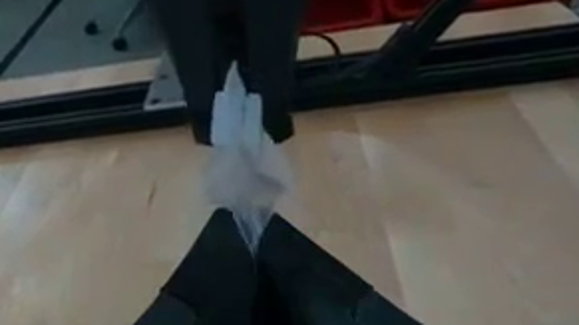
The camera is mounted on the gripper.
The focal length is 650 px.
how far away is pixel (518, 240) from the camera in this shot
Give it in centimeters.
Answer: Estimated at 42.7 cm.
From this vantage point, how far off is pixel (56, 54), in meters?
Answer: The camera is 3.011 m from pixel (56, 54).
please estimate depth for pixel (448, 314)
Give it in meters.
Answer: I'd estimate 0.382 m.
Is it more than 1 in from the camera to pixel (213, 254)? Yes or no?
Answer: Yes.
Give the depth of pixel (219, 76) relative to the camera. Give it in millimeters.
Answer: 112 mm or so.
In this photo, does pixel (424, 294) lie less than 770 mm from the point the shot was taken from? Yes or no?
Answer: Yes.
